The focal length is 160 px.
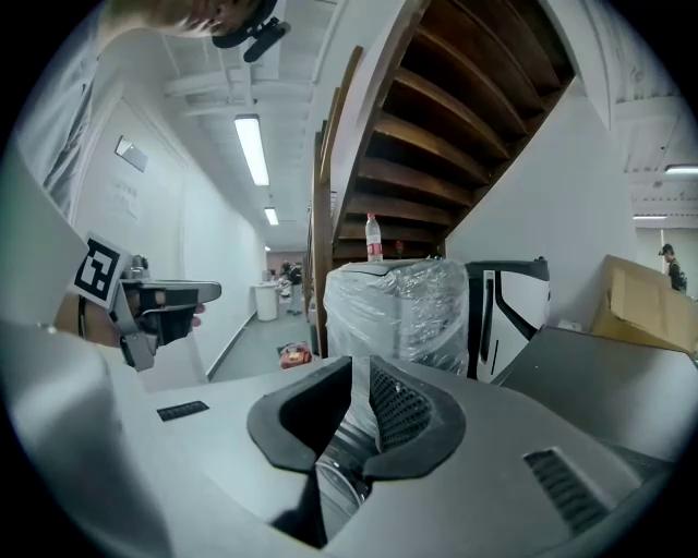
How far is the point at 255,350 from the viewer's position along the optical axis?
1.91 metres

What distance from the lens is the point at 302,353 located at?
3.807ft

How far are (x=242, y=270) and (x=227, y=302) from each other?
909 millimetres

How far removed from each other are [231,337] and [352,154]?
2.60m

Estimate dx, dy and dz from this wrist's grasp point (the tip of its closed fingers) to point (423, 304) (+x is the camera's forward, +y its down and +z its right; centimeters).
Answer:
(39.1, 3.1, 22.2)

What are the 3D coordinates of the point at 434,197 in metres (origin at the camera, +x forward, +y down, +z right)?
(1.192, -0.655, 0.640)

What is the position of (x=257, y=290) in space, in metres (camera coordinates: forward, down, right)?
(3.145, 0.261, -2.050)

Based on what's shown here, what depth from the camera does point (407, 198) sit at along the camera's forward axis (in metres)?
1.26

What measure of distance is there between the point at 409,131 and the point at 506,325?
124.7 centimetres

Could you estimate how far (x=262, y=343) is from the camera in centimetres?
211.6

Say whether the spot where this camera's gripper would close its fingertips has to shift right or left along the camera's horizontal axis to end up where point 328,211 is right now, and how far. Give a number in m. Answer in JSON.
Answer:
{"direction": "left", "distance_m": 0.220}

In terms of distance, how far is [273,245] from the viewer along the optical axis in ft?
14.33

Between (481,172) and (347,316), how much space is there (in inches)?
59.80

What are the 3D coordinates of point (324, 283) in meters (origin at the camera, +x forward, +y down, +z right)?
(1.355, 0.049, -0.262)

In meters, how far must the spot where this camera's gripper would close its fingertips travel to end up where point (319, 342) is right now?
1.46

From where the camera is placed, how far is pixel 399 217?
1277mm

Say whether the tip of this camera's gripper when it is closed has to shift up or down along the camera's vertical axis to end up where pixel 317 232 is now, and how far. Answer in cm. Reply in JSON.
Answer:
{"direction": "up", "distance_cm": 42.6}

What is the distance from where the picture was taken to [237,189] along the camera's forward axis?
2.27 meters

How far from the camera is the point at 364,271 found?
0.61 m

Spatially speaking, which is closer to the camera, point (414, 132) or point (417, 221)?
point (414, 132)

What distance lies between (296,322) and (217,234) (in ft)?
6.83

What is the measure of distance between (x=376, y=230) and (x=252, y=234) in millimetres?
3670

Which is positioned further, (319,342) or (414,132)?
(319,342)

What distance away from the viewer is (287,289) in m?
4.03

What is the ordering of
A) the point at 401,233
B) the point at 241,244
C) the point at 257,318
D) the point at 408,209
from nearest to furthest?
the point at 408,209 < the point at 401,233 < the point at 241,244 < the point at 257,318

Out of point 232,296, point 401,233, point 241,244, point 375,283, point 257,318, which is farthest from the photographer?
point 257,318

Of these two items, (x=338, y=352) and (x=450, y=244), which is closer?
(x=338, y=352)
